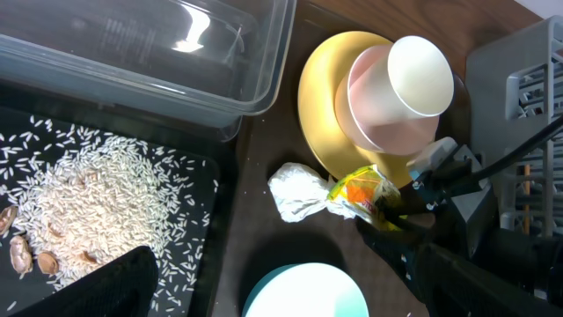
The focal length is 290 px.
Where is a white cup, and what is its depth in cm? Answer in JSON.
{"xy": [401, 92], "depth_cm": 25.0}
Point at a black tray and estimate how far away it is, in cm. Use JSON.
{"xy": [24, 101], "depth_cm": 22.0}
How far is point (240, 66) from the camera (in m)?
0.288
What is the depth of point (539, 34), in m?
0.343
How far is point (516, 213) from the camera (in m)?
0.311
